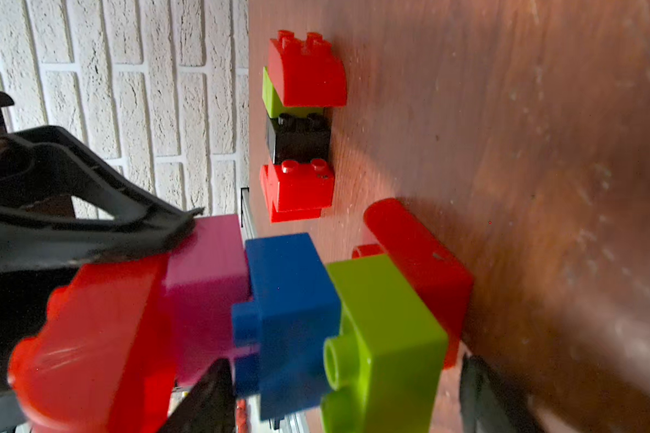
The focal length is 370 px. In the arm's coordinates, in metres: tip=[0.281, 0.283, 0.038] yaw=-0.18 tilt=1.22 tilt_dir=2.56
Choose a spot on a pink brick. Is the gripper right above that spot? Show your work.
Pink brick: pixel (208, 280)
Going straight down, the gripper lands at: (352, 379)
Offset right in the image ≈ -0.016 m
Offset up in the image ≈ 0.023 m
Image right, in the arm's axes = (cos(yaw), sin(yaw)) = (cos(-0.18), sin(-0.18)) = (0.984, -0.179)
Image up, in the arm's axes = (-sin(yaw), cos(yaw)) = (0.179, 0.984)
Move = offset right · image right + offset up · image up = -0.016 · (0.984, -0.179) + 0.023 · (0.179, 0.984) = (-0.012, 0.025) m
Goal = tip + move = (0.281, 0.283) + (-0.012, 0.025) = (0.269, 0.308) m
Distance to move = √((-0.012)² + 0.025²) = 0.028 m
Lined up (within 0.02 m)? 0.028 ≥ 0.02, so no
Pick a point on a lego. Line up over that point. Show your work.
Lego: pixel (289, 317)
Going straight down, the gripper lands at: (352, 379)
Offset right in the image ≈ 0.003 m
Offset up in the image ≈ 0.020 m
Image right, in the arm's axes = (cos(yaw), sin(yaw)) = (cos(-0.18), sin(-0.18)) = (0.984, -0.179)
Image up, in the arm's axes = (-sin(yaw), cos(yaw)) = (0.179, 0.984)
Move = offset right · image right + offset up · image up = 0.003 · (0.984, -0.179) + 0.020 · (0.179, 0.984) = (0.007, 0.019) m
Goal = tip + move = (0.281, 0.283) + (0.007, 0.019) = (0.288, 0.302) m
Distance to move = √(0.007² + 0.019²) = 0.02025 m
Lined up already (within 0.02 m)? 0.02025 ≥ 0.02, so no
